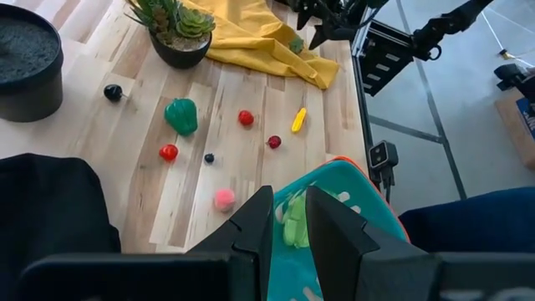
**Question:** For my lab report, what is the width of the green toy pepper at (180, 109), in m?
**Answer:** 0.046 m

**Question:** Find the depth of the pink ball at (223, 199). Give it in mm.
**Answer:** 380 mm

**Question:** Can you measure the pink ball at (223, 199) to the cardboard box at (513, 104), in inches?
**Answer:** 134.7 in

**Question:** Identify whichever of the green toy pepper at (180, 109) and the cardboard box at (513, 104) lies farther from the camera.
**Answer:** The cardboard box

